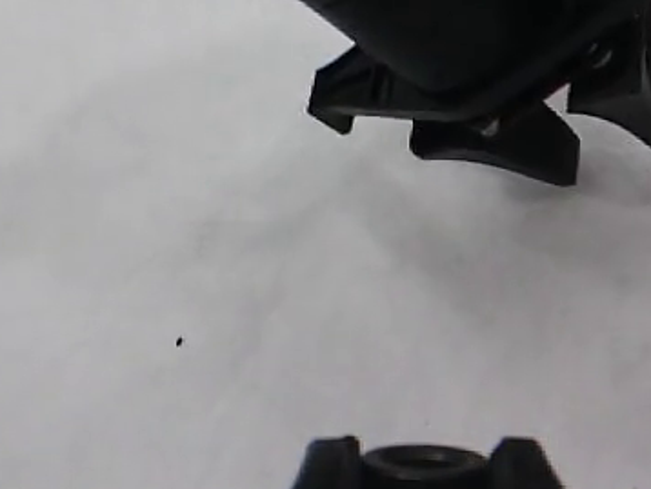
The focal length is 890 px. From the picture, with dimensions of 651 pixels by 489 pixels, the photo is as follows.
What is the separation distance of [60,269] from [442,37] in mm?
240

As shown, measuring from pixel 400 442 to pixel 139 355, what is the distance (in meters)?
0.123

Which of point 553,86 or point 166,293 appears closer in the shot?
point 553,86

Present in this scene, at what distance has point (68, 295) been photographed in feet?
1.360

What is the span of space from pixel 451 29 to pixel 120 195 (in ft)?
0.735

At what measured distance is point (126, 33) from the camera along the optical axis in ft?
1.530

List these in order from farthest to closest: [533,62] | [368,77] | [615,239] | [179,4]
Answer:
[179,4]
[615,239]
[368,77]
[533,62]

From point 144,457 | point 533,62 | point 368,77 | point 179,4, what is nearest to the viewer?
point 533,62

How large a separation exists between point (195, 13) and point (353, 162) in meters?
0.128

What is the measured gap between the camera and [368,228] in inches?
14.85

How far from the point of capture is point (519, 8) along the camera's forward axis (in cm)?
24.7

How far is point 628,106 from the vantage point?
0.273 m

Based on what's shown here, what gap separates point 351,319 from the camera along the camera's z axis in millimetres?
364

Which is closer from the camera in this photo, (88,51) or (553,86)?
(553,86)

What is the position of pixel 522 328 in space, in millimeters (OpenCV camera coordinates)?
(76, 32, 338)

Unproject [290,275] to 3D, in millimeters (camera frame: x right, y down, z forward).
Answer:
(-15, 13, 381)

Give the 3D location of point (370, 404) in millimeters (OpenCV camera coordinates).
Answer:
(17, 62, 347)

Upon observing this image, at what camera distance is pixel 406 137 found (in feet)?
1.273

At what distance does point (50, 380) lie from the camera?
15.75 inches

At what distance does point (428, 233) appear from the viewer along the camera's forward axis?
367 millimetres

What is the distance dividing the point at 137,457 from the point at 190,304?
6.6 centimetres

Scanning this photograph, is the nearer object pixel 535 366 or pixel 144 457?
pixel 535 366

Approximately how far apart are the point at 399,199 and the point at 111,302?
0.135m
